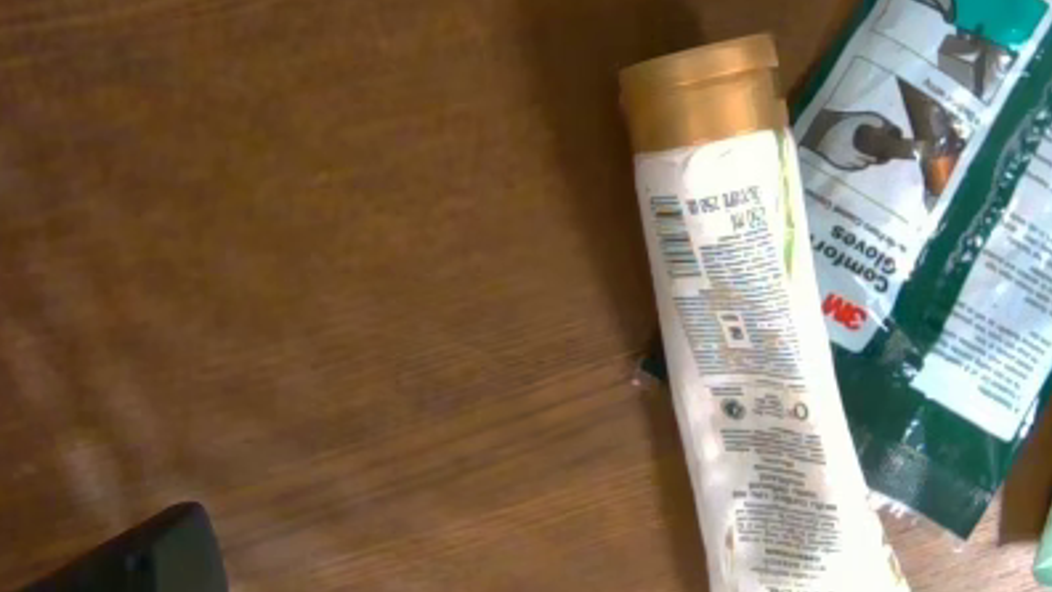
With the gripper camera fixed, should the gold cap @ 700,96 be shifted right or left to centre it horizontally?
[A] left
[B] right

A

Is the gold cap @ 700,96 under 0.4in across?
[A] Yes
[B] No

B

